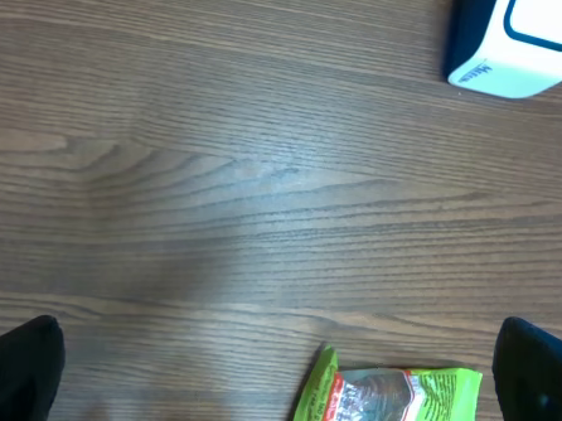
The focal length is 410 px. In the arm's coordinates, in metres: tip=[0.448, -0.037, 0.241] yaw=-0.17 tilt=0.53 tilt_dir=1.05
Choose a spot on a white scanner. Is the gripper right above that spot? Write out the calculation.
White scanner: pixel (527, 6)
Spot straight below the gripper: (211, 245)
Error right in the image ≈ 0.235 m
Error up in the image ≈ 0.192 m
Image right, in the arm's axes = (cos(yaw), sin(yaw)) = (cos(-0.17), sin(-0.17)) = (0.986, -0.169)
Image up, in the arm's axes = (-sin(yaw), cos(yaw)) = (0.169, 0.986)
Move = error right * image right + error up * image up = 0.235 * (0.986, -0.169) + 0.192 * (0.169, 0.986) = (0.264, 0.150) m
Target = tip + move = (0.448, -0.037) + (0.264, 0.150) = (0.712, 0.113) m
Distance to move = sqrt(0.264^2 + 0.150^2) = 0.304 m
Lined up (within 0.02 m)? 0.304 >= 0.02, so no
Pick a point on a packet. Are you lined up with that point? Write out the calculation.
Packet: pixel (369, 395)
Spot straight below the gripper: (211, 245)
Error right in the image ≈ 0.141 m
Error up in the image ≈ -0.133 m
Image right, in the arm's axes = (cos(yaw), sin(yaw)) = (cos(-0.17), sin(-0.17)) = (0.986, -0.169)
Image up, in the arm's axes = (-sin(yaw), cos(yaw)) = (0.169, 0.986)
Move = error right * image right + error up * image up = 0.141 * (0.986, -0.169) + (-0.133) * (0.169, 0.986) = (0.117, -0.155) m
Target = tip + move = (0.448, -0.037) + (0.117, -0.155) = (0.565, -0.192) m
Distance to move = sqrt(0.117^2 + (-0.155)^2) = 0.194 m
Lined up (within 0.02 m)? 0.194 >= 0.02, so no
